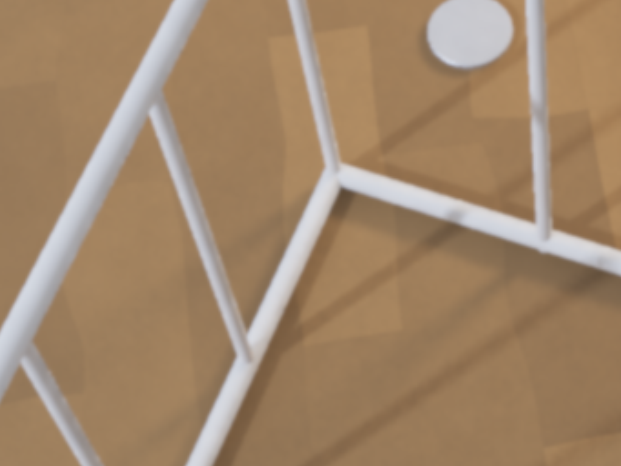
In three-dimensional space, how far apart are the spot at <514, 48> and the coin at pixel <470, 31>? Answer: 1.1 centimetres
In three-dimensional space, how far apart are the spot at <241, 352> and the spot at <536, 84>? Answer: 9.3 centimetres
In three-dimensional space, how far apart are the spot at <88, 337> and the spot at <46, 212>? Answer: 3.5 centimetres
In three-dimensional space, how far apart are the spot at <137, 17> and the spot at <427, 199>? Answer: 9.1 centimetres
